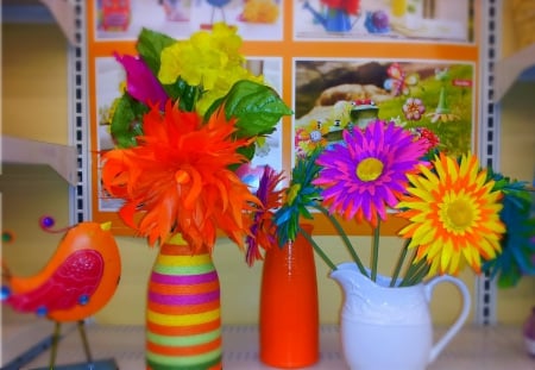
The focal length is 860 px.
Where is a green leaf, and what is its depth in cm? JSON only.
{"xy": [252, 108], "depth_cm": 95.6}
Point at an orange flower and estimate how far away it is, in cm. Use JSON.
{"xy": [182, 179], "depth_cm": 91.1}
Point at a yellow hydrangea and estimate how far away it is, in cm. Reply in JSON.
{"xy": [207, 63], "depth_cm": 95.2}
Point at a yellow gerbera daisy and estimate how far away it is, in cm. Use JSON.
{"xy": [452, 214], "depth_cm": 91.0}
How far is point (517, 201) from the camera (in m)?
0.93
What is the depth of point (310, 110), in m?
1.21
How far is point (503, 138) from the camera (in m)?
1.25
